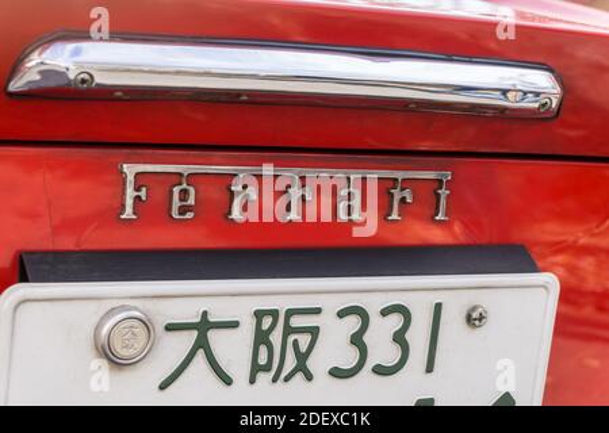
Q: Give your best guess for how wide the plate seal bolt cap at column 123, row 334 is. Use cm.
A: 3.5 cm
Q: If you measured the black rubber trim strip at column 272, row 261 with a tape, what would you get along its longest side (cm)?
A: 31.5 cm
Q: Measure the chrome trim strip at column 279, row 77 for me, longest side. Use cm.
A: 31.9 cm
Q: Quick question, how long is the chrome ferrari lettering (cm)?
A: 20.2 cm
